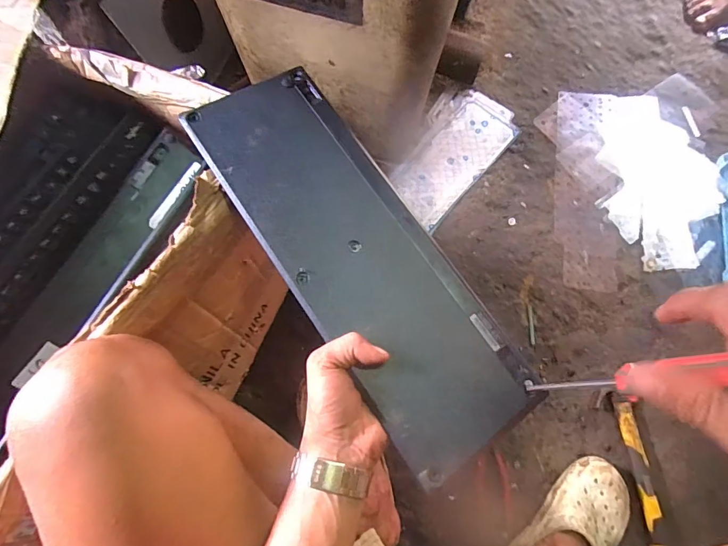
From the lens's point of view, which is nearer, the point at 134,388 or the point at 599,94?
the point at 134,388

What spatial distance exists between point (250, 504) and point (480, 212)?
65.0cm

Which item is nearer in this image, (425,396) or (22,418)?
(22,418)

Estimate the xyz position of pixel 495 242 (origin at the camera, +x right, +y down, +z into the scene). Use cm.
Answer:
(25.0, -5.8, 80.2)

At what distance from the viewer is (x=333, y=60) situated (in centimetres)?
59.8

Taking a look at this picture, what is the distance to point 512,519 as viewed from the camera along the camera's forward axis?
646 mm

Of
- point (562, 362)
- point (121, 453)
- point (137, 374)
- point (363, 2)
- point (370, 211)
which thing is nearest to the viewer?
point (121, 453)

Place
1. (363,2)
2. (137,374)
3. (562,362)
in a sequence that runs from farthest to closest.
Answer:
(562,362)
(363,2)
(137,374)

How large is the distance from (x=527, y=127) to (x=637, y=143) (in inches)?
8.73

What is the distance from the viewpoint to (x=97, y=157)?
507mm

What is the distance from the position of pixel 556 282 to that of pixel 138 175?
700mm

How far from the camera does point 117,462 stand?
0.887 feet

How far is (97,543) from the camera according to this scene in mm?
267

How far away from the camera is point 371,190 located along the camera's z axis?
0.410 metres

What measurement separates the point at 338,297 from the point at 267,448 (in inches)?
6.20

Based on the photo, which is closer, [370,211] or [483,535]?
[370,211]

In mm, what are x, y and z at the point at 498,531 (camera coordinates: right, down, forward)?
(206, 394, 643)

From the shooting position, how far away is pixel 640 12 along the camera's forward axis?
0.956 metres

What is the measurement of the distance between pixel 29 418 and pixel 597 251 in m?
0.857

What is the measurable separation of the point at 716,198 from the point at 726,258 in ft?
0.400

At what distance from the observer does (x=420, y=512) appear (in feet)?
2.146

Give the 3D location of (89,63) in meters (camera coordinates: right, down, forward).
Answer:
(-0.309, -0.236, 0.474)

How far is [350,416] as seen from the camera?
332mm
